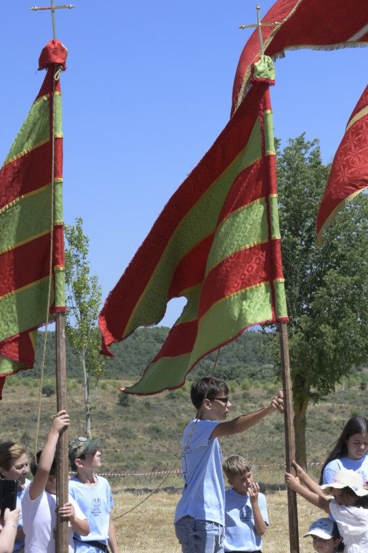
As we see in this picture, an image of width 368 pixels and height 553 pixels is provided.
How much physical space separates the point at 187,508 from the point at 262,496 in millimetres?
1543

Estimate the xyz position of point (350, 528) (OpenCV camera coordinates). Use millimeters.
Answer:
(1102, 1662, 6094)

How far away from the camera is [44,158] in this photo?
665 cm

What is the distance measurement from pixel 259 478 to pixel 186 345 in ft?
61.4

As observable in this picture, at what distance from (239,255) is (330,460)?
6.16 ft

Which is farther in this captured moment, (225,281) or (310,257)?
(310,257)

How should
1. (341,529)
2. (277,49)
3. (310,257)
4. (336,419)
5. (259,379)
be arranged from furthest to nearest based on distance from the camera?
(259,379)
(336,419)
(310,257)
(277,49)
(341,529)

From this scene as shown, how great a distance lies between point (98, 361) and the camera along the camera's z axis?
2620 centimetres

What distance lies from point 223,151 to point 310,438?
3562 centimetres

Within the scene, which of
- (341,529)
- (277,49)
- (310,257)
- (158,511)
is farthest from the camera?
(310,257)

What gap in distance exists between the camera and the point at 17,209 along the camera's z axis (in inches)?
260

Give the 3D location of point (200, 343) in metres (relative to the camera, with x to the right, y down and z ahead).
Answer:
(0.11, 0.47, 6.51)

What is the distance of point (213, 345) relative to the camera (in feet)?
20.7

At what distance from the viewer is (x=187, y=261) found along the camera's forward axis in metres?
7.22

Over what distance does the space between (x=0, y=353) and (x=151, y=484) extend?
19694 millimetres

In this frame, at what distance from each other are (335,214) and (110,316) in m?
1.98

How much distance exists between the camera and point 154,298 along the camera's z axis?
7091 mm

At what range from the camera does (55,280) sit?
651 cm

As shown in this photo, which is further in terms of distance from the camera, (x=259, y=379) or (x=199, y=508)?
(x=259, y=379)

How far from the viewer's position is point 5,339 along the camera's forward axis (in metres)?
6.43

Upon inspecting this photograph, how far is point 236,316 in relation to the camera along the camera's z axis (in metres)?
6.32

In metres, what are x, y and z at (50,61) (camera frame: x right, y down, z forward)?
(-0.94, -1.51, 6.58)

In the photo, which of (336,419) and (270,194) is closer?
(270,194)
